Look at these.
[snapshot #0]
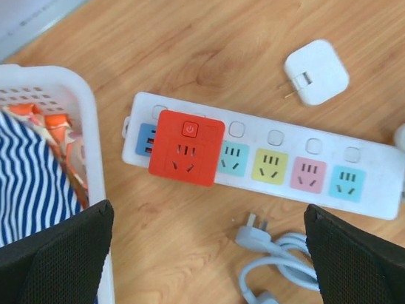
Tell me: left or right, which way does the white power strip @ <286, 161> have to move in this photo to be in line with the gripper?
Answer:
Left
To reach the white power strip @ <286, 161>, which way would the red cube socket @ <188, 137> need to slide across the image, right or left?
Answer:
Right
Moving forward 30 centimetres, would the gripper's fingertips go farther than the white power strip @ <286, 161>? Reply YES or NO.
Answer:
YES
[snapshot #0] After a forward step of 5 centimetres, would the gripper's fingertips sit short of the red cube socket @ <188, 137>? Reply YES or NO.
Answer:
YES
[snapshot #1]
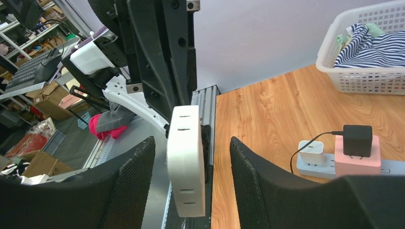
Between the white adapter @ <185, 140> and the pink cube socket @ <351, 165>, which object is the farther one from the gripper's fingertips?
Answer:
The pink cube socket
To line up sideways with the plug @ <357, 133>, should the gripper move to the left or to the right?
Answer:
Right
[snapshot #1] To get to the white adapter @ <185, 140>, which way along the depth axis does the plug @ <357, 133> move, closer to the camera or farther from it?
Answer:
Closer
